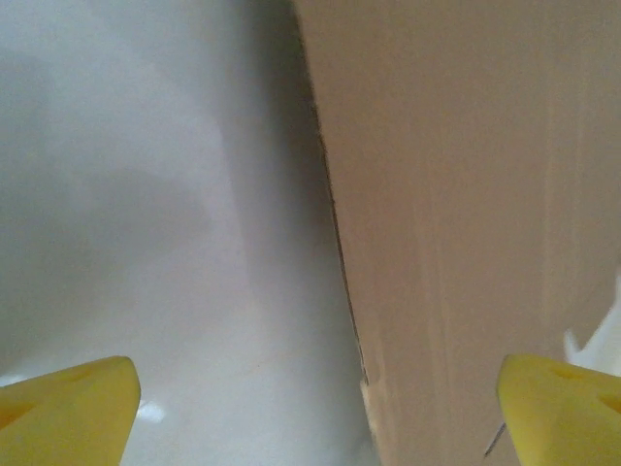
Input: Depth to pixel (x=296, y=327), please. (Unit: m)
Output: 0.159 m
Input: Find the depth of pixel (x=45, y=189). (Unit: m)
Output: 0.091 m
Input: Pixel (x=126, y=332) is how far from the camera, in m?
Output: 0.113 m
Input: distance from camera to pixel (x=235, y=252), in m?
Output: 0.130 m
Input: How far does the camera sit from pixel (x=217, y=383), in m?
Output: 0.140 m
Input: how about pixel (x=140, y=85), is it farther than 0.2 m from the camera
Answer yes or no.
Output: no
